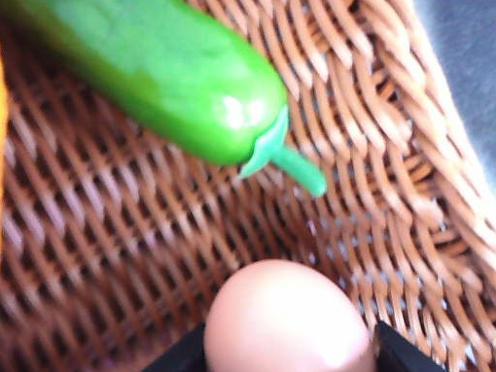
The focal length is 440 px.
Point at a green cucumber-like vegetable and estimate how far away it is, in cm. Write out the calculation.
Location: (159, 69)
Opposite edges: (136, 119), (203, 13)
Span in the image = √((203 − 136)² + (119 − 13)²) = 125 px
Actual span ≈ 3.0 cm
Distance from the camera = focal length × actual span ÷ span in the image = 440 × 3.0 ÷ 125 = 10.6 cm
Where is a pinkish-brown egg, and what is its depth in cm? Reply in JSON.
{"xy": [293, 360], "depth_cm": 8.9}
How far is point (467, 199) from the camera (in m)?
0.11
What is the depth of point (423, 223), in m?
0.12
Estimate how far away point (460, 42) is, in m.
0.19
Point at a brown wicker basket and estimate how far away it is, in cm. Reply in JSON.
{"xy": [442, 237], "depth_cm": 11.7}
